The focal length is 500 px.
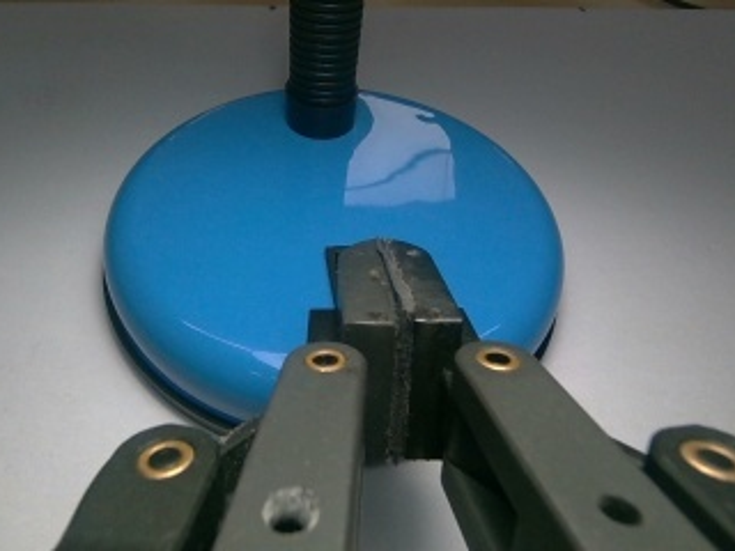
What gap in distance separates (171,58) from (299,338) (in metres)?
0.20

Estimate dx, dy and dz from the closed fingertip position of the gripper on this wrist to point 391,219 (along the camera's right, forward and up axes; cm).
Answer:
(0.6, 3.6, 1.9)

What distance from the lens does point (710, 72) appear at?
300mm

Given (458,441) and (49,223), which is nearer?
(458,441)

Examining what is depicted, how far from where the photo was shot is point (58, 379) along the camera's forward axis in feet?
0.42

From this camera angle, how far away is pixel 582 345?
0.521ft

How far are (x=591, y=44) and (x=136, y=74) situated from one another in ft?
0.86

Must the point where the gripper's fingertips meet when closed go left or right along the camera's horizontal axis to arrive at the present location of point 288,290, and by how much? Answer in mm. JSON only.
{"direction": "left", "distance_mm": 21}

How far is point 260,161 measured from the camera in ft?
0.52

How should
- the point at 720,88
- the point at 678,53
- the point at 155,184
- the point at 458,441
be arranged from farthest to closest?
the point at 678,53
the point at 720,88
the point at 155,184
the point at 458,441

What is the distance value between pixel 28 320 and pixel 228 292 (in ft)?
0.22

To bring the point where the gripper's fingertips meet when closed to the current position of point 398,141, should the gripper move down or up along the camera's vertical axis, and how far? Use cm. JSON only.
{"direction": "up", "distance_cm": 4.9}

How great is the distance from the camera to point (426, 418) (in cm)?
8.1

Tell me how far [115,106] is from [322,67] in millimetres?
116

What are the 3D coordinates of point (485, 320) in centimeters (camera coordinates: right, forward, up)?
(3.0, 12.9, -1.1)

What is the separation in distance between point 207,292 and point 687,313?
0.15 meters

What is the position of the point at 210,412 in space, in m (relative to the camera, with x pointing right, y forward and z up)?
(-0.040, 0.124, -0.035)

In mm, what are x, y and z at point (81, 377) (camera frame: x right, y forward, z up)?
(-78, 130, -28)

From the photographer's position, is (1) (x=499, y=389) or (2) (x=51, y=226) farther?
(2) (x=51, y=226)

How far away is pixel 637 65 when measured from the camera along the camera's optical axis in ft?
0.98

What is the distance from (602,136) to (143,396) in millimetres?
226

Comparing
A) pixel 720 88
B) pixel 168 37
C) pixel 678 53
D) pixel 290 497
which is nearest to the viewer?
pixel 290 497

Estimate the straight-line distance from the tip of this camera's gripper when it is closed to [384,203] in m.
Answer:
0.05

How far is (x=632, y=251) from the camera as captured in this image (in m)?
0.19

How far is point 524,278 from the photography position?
0.14 meters

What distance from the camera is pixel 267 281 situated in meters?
0.13

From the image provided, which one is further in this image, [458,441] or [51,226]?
[51,226]
